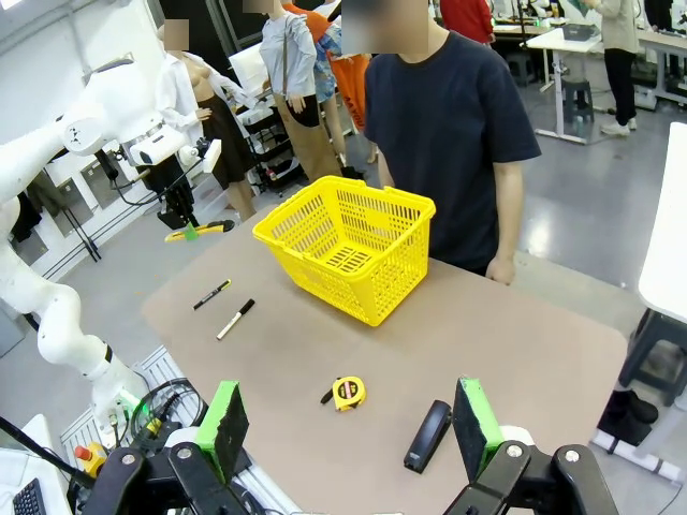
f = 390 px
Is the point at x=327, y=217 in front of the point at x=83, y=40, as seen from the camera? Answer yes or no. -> yes
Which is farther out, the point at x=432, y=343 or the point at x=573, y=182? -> The point at x=573, y=182, by depth.
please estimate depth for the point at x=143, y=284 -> Around 9.7 feet.
